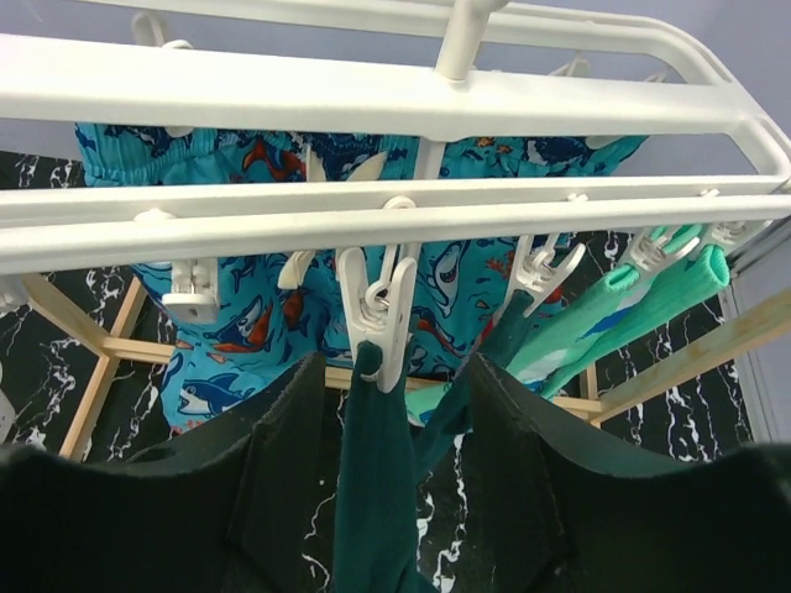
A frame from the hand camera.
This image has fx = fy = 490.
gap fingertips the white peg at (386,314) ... 0.044 metres.
